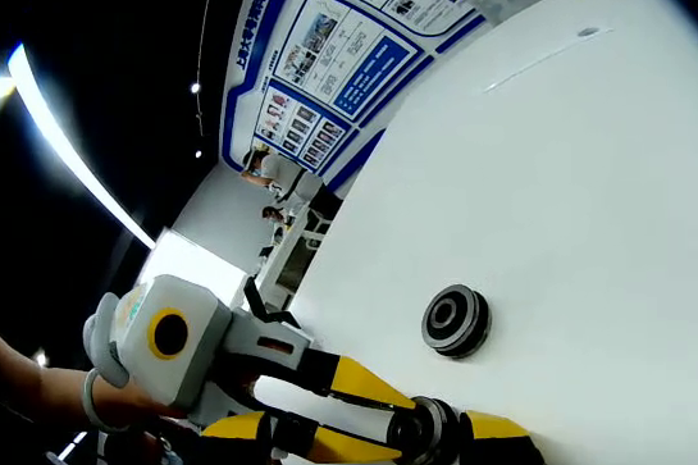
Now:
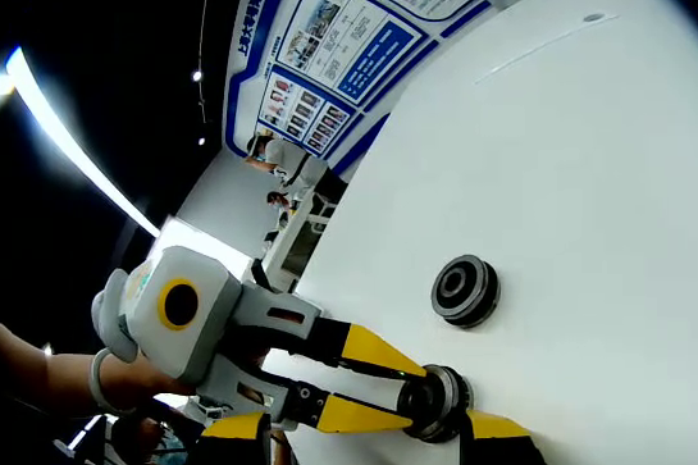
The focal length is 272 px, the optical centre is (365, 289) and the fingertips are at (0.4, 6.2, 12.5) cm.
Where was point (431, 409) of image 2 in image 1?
[421, 440]
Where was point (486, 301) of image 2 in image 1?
[476, 332]
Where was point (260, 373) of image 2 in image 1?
[250, 401]
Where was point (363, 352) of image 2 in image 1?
[352, 385]
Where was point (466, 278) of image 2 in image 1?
[457, 309]
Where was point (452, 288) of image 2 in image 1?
[443, 320]
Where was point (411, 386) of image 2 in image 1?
[400, 418]
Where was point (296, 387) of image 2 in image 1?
[286, 417]
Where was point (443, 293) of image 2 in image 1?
[434, 325]
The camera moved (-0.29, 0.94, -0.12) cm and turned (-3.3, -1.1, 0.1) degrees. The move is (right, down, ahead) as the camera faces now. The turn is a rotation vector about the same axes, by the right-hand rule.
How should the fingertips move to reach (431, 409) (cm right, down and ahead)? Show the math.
Match in image 1: (421, 440)
Lens distortion: too large to triangulate
Estimated depth ≈ 12.3 cm
Right of the camera ≈ 3.3 cm
Down from the camera ≈ 6.0 cm
Offset = (right, down, depth) − fingertips = (3.3, 6.0, 12.3) − (0.4, 6.2, 12.5) = (2.9, -0.2, -0.2) cm
Would the fingertips close on that exact spot? maybe
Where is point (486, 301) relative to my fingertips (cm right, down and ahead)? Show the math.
Match in image 1: (476, 332)
Lens distortion: too large to triangulate
Estimated depth ≈ 13.8 cm
Right of the camera ≈ 6.6 cm
Down from the camera ≈ 0.7 cm
Offset = (right, down, depth) − fingertips = (6.6, 0.7, 13.8) − (0.4, 6.2, 12.5) = (6.2, -5.5, 1.3) cm
Would the fingertips close on that exact spot? no
